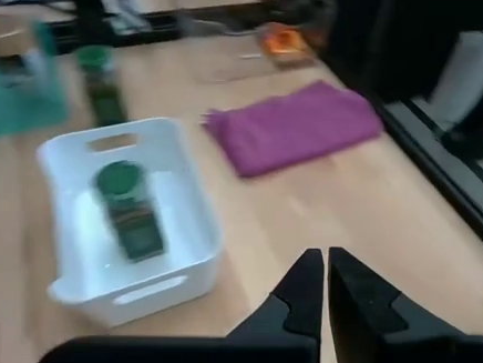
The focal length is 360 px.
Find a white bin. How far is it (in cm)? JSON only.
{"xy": [117, 290], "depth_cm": 28.2}
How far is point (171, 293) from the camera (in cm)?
32.8
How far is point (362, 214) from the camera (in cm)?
45.7
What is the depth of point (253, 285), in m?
0.381
